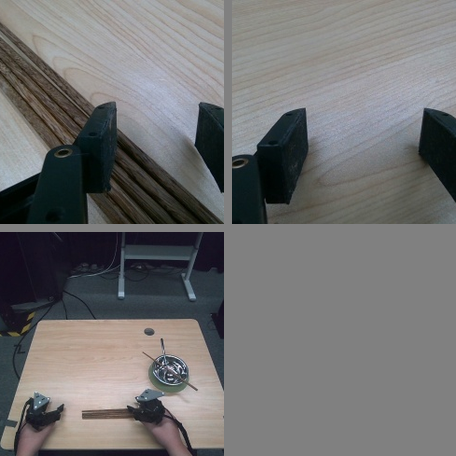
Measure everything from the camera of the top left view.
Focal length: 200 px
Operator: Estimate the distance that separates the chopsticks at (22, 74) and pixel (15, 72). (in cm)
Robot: 0.6 centimeters
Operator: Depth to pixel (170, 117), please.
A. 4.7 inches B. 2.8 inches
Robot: A. 4.7 inches
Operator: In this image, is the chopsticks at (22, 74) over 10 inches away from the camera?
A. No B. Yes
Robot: A. No
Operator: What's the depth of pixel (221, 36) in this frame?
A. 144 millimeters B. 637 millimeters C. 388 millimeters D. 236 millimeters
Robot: A. 144 millimeters
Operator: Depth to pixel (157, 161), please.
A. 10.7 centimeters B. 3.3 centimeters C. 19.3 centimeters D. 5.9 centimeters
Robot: A. 10.7 centimeters
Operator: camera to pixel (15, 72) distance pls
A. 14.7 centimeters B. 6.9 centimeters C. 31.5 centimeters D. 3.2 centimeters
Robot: A. 14.7 centimeters
